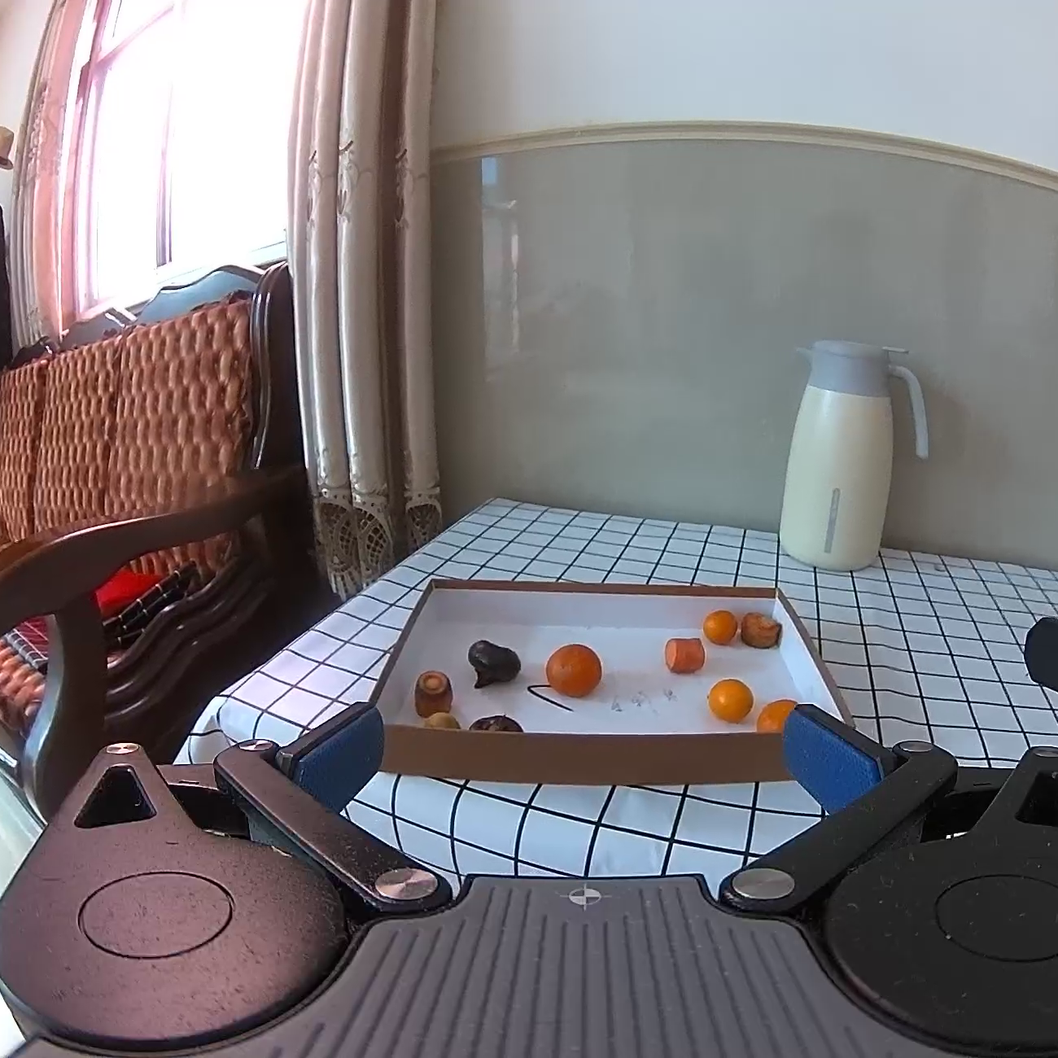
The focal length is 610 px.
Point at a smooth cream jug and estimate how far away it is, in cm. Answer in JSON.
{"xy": [837, 458], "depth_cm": 65.2}
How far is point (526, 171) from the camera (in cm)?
74.3
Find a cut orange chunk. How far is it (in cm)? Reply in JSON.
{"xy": [684, 655], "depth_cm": 49.9}
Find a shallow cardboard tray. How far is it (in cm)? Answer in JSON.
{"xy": [588, 752], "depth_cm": 37.3}
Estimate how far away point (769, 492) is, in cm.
81.1
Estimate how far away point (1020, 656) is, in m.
0.514
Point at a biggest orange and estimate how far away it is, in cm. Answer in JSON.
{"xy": [573, 670], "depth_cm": 46.3}
